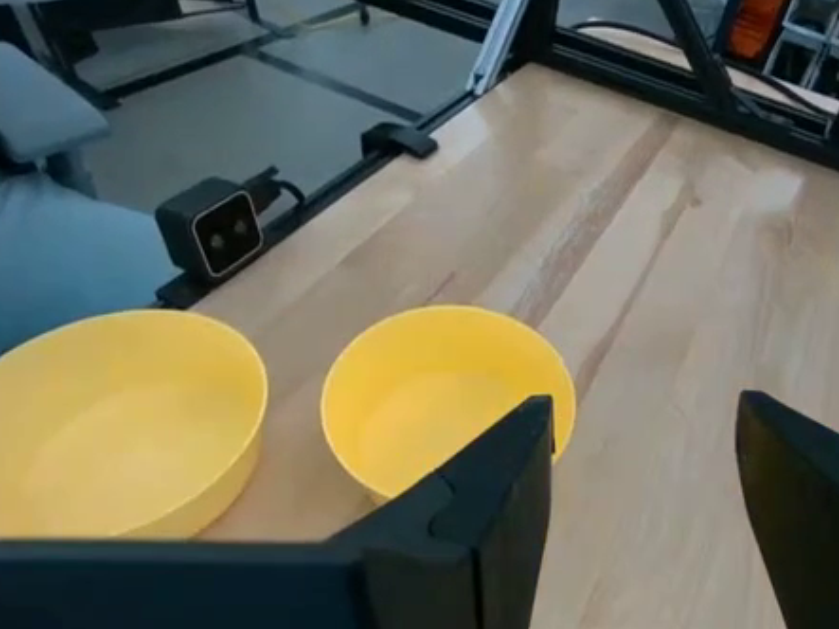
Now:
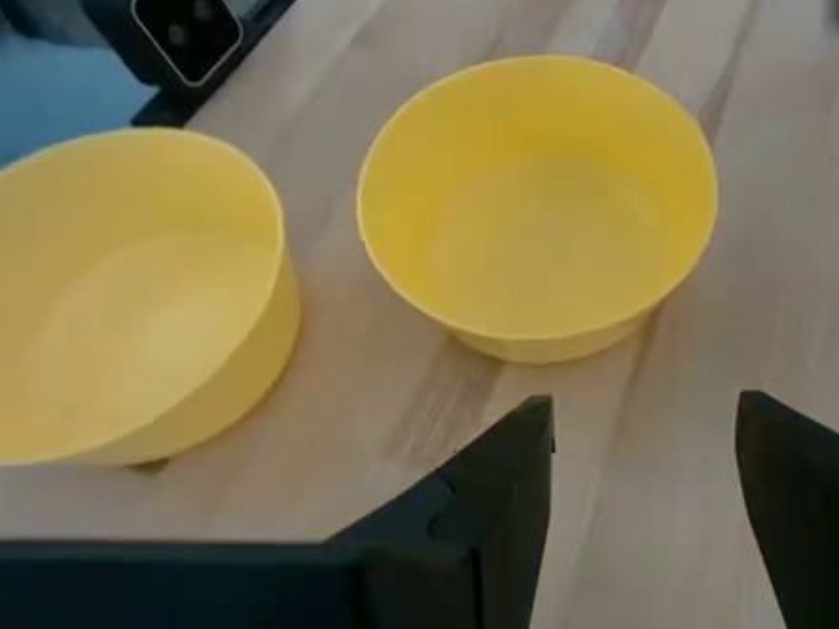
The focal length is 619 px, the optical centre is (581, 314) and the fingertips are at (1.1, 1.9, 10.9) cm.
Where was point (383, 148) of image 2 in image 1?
[352, 356]
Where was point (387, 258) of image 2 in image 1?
[335, 432]
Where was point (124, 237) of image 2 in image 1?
[133, 382]
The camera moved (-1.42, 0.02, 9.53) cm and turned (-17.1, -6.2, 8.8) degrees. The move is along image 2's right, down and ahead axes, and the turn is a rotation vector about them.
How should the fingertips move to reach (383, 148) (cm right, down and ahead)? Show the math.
Match in image 1: (352, 356)
Lens distortion: small
Corrected for the turn = (352, 356) rotated by (17.1, 6.2, -8.8) degrees = (417, 200)
Shift in y = 200 - 148 = 52 px
Pixels from centre = 200 - 314 = -114 px
Depth = (focal length * move down - pixels from centre * move ahead) / shift = (619 * 0.02 - (-114) * 9.53) / 52 = (12.38 - (-1086.42)) / 52 = 1098.8 / 52 = 21.1 cm
Right of the camera = (x - centre x) * depth / focal length = (383 - 581) * 21.1 / 619 = -6.7 cm
Down from the camera = (y - centre y) * depth / focal length = (148 - 314) * 21.1 / 619 = -5.7 cm
From the fingertips = (right, down, depth) - fingertips = (-6.7, -5.7, 21.1) - (1.1, 1.9, 10.9) = (-7.8, -7.6, 10.2) cm
If I closed now, would that point be between the fingertips? no
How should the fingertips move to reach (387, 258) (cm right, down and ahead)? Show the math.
Match in image 1: (335, 432)
Lens distortion: small
Corrected for the turn = (335, 432) rotated by (17.1, 6.2, -8.8) degrees = (419, 275)
Shift in x = 419 - 387 = 32 px
Pixels from centre = 419 - 581 = -162 px
Depth = (focal length * move right - pixels from centre * move ahead) / shift = (619 * (-1.42) - (-162) * 9.53) / 32 = (-878.98 - (-1543.86)) / 32 = 664.88 / 32 = 20.8 cm
Right of the camera = (x - centre x) * depth / focal length = (387 - 581) * 20.8 / 619 = -6.5 cm
Down from the camera = (y - centre y) * depth / focal length = (258 - 314) * 20.8 / 619 = -1.9 cm
From the fingertips = (right, down, depth) - fingertips = (-6.5, -1.9, 20.8) - (1.1, 1.9, 10.9) = (-7.6, -3.8, 9.9) cm
If I closed now, would that point be between the fingertips? no
